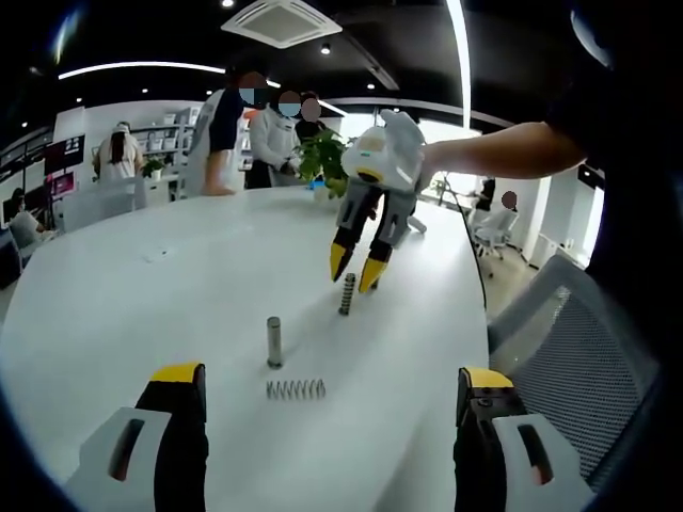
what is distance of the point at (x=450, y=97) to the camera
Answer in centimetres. About 338.5 centimetres.
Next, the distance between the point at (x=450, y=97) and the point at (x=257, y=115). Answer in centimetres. About 454.9 centimetres.
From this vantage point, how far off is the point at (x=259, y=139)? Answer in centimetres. About 123.5 centimetres.
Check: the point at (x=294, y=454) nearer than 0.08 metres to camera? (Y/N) N.
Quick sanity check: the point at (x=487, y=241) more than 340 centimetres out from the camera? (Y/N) N.
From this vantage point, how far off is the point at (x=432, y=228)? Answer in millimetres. About 870 millimetres.
